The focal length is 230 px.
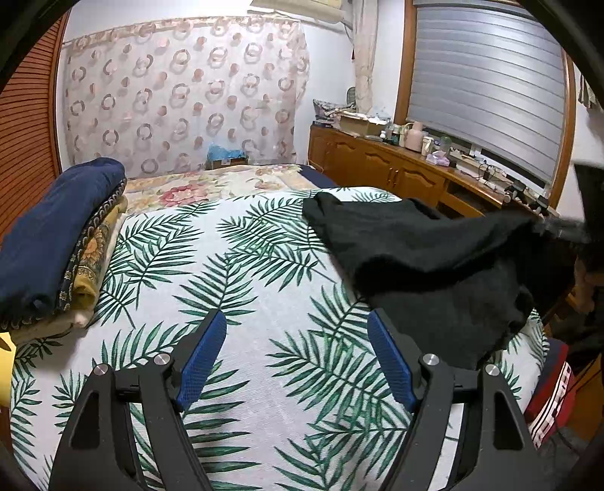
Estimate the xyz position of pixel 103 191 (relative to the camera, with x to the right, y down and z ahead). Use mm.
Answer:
(-235, -77, 205)

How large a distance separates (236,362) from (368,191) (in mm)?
425

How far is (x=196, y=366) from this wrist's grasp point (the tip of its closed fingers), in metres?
0.07

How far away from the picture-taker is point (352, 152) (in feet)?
5.66

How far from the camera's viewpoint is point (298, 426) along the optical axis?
0.12m

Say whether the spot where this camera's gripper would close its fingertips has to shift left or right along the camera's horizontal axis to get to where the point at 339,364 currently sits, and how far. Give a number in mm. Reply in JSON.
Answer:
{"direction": "right", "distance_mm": 34}

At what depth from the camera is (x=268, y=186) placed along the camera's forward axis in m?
1.14

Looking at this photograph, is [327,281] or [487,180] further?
[487,180]

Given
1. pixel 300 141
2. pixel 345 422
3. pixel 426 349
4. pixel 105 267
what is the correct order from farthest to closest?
pixel 300 141 > pixel 105 267 > pixel 426 349 > pixel 345 422

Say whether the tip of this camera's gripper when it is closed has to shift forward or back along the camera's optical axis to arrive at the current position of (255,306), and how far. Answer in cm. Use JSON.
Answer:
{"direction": "forward", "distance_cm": 7.1}

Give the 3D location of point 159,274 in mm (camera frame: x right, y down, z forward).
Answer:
(-143, 21, 215)

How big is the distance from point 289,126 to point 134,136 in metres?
1.41

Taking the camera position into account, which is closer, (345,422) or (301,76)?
(345,422)

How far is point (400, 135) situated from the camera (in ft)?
5.18

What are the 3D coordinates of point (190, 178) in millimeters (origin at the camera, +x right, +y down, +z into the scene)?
(-587, -422, 1164)

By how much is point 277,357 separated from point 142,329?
0.384 feet

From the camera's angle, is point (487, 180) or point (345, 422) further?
point (487, 180)

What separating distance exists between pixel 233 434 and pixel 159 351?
0.09 metres

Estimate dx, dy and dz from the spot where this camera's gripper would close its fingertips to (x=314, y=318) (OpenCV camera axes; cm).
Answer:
(1.6, 2.1, 6.8)

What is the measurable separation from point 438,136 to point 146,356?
2.06m

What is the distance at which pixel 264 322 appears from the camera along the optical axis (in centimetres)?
18.9

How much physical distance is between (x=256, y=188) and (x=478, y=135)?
1601 millimetres

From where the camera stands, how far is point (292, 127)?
2002 millimetres

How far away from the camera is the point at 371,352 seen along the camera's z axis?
0.566 ft

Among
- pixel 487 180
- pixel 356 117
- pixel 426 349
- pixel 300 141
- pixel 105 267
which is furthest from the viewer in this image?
pixel 300 141

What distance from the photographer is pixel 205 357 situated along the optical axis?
0.08 meters

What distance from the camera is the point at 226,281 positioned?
222 mm
